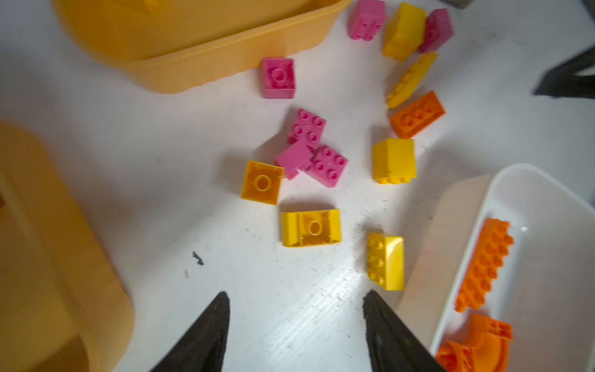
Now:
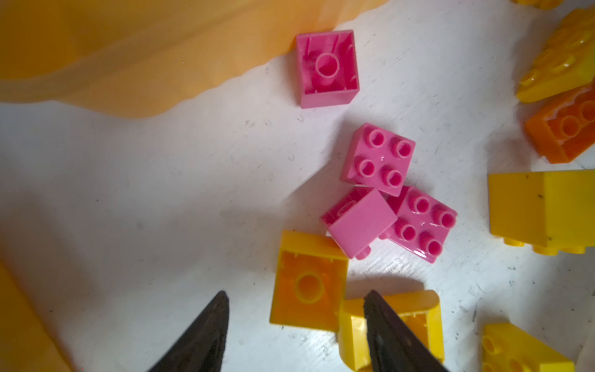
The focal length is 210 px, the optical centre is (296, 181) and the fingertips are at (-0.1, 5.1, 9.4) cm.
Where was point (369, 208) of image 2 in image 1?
[297, 148]
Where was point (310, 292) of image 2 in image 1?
[263, 185]
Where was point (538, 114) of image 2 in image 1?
[394, 114]
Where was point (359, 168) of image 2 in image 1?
[294, 130]
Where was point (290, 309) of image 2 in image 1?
[252, 192]
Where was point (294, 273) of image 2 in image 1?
[255, 175]
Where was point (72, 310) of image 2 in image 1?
[106, 214]
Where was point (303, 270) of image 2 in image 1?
[260, 174]
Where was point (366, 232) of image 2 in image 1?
[295, 160]
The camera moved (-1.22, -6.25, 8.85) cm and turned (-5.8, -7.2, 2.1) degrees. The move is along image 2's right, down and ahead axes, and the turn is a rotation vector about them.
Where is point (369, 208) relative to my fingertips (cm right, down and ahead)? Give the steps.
Match in image 1: (297, 148)
Lens distortion: small
Corrected for the turn = (297, 148) rotated by (5.8, 7.2, -2.1) degrees = (322, 125)
Parallax in y = 125 - 208 = -83 px
Pixels from centre = 125 - 181 = -56 px
Depth = (focal length · move down - pixels from centre · move ahead) / parallax = (210 · (-6.25) - (-56) · 8.85) / (-83) = (-1312.5 - (-495.6)) / (-83) = -816.9 / (-83) = 9.8 cm
Right of the camera = (x - centre x) · depth / focal length = (369 - 296) · 9.8 / 210 = 3.4 cm
Down from the camera = (y - centre y) · depth / focal length = (208 - 181) · 9.8 / 210 = 1.3 cm
From the fingertips = (right, down, depth) - fingertips = (3.4, 1.3, 9.8) - (-0.1, 5.1, 9.4) = (3.5, -3.8, 0.4) cm
Would the fingertips close on that exact spot? no
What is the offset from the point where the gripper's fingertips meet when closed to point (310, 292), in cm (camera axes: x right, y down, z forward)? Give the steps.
Match in image 1: (263, 185)
Lens distortion: small
Corrected for the turn = (263, 185) rotated by (5.8, 7.2, -2.1) degrees = (289, 164)
Parallax in y = 164 - 292 = -128 px
Pixels from centre = 164 - 181 = -17 px
Depth = (focal length · move down - pixels from centre · move ahead) / parallax = (210 · (-6.25) - (-17) · 8.85) / (-128) = (-1312.5 - (-150.45)) / (-128) = -1162.05 / (-128) = 9.1 cm
Right of the camera ≈ 0.6 cm
Down from the camera ≈ 4.5 cm
From the fingertips = (right, down, depth) - fingertips = (0.6, 4.5, 9.1) - (-0.1, 5.1, 9.4) = (0.7, -0.6, -0.3) cm
Would the fingertips close on that exact spot? yes
